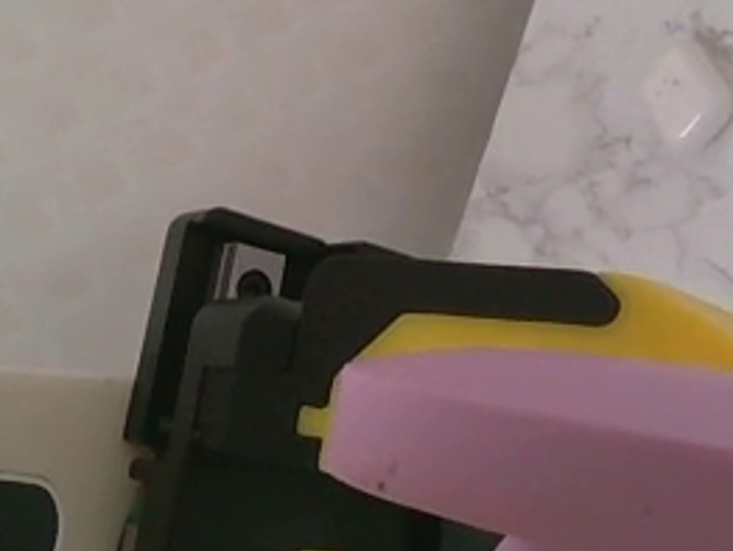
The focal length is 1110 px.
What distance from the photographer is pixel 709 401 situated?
0.069 metres

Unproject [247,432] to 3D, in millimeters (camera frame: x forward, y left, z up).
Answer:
(135, 14, -19)

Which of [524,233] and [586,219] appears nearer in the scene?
[586,219]

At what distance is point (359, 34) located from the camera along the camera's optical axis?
0.751 m

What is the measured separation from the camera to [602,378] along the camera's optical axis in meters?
0.074

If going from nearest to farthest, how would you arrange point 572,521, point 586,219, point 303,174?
1. point 572,521
2. point 586,219
3. point 303,174

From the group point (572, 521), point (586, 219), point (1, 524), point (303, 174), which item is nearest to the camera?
point (572, 521)

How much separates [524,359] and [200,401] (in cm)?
7.0

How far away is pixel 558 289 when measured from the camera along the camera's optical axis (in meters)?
0.119

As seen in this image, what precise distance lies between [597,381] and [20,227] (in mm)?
657

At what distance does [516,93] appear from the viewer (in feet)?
2.376

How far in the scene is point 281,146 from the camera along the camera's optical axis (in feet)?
2.459

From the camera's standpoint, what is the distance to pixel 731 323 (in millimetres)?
114

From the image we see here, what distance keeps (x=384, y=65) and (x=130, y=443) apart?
633mm

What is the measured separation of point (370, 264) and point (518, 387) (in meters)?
0.059

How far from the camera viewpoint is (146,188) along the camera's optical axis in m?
0.717

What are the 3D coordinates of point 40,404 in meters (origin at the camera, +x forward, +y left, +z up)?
(0.147, 0.042, -0.016)

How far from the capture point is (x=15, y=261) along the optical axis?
0.693 metres

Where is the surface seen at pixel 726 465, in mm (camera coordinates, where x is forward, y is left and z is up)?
(60, -20, -10)

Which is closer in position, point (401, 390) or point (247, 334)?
point (401, 390)

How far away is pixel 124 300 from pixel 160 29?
0.177 metres

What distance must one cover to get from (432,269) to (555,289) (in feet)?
0.049

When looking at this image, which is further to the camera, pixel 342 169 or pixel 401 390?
pixel 342 169
